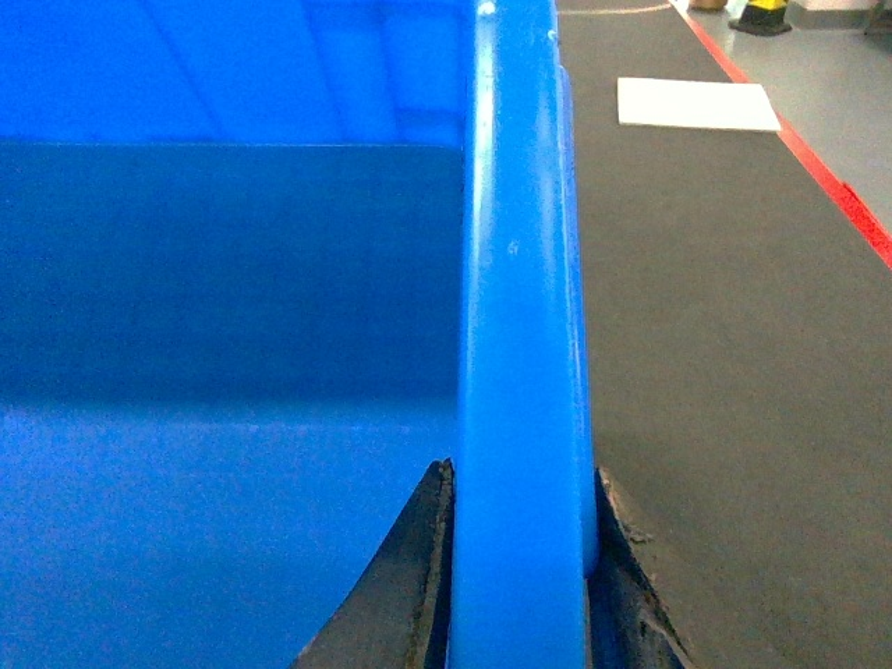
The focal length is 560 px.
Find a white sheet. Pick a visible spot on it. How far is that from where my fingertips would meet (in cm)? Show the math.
Where the fingertips would meet: at (505, 471), depth ≈ 10.1 cm
White sheet: at (696, 105), depth ≈ 88.5 cm
Ahead = object depth - fingertip depth = 88.5 - 10.1 = 78.4 cm
Right of the fingertips ≈ 37.4 cm
Down from the fingertips ≈ -40.8 cm
Total distance = √(ahead² + right² + down²) = √(78.4² + 37.4² + (-40.8)²) = 96.0 cm
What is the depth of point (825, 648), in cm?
31.1
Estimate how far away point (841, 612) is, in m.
0.32
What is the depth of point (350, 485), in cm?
22.5
